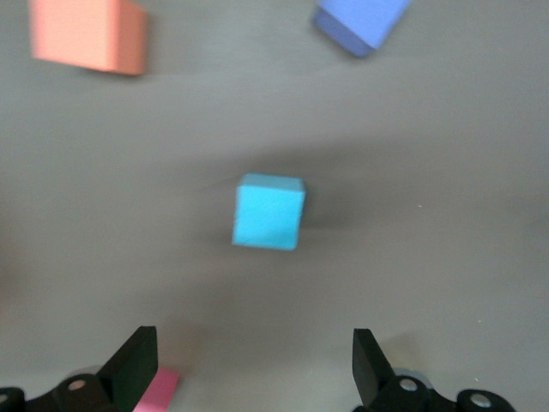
Horizontal centring check: should the cube seen at (x=157, y=396) move left or right, with the camera held still?
=> Right
Image question: is the cube seen at (x=157, y=396) up or down from the sky-blue block seen at (x=269, y=201)?
=> Down
The sky-blue block seen at (x=269, y=201) is the target. Which way does the cube seen at (x=157, y=396) have to move in the image to reach it, right or left?
=> Right
